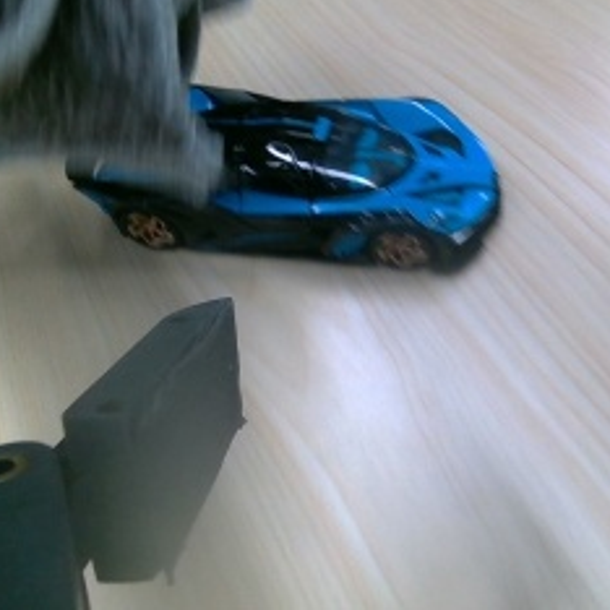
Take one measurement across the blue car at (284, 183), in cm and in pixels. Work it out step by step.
Physical size ~ 5.5 cm
Edges: (278, 254), (291, 104)
Size in pixels = sqrt((291 - 278)**2 + (254 - 104)**2) = 151 px
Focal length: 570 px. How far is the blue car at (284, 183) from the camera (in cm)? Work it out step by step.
Distance = focal length * physical size / size in pixels = 570 * 5.5 / 151 = 20.8 cm
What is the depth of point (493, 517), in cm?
15.0
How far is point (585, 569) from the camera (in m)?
0.142
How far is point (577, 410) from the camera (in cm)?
16.7
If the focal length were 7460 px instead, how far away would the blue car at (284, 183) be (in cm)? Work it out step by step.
Distance = focal length * physical size / size in pixels = 7460 * 5.5 / 151 = 271.7 cm
